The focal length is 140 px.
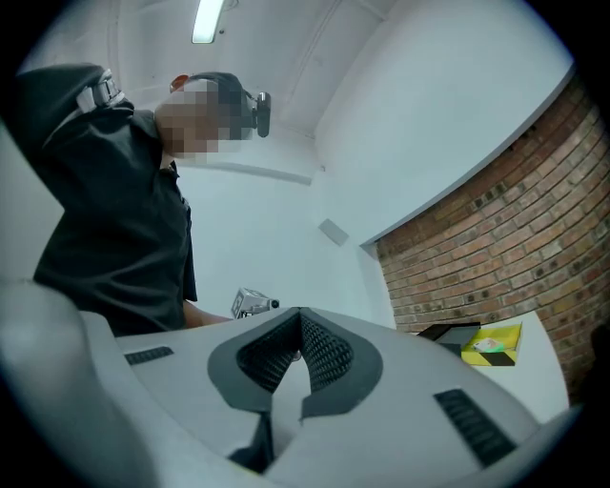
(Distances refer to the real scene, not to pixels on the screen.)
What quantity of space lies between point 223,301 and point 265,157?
1297 millimetres

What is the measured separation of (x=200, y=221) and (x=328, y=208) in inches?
36.57

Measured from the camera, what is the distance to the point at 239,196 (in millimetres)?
1038

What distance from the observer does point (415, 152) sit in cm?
61.0

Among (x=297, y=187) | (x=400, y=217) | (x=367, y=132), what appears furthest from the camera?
(x=297, y=187)

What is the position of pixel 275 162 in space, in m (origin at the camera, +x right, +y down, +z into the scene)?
(-0.277, -0.777, 1.292)

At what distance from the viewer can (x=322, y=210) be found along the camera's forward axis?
1.11 metres

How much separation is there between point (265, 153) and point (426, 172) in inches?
54.00

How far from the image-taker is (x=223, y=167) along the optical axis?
110.3 centimetres

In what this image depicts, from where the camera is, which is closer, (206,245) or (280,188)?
(206,245)

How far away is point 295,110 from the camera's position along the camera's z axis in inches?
59.35

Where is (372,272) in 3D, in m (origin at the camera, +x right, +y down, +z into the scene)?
(0.483, 0.215, 0.956)

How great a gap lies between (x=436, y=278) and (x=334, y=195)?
37.89 inches

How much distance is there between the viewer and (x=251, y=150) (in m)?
1.27

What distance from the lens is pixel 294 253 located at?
99.2cm

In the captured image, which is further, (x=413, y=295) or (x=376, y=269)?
(x=376, y=269)

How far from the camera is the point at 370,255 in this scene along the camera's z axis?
3.341 feet
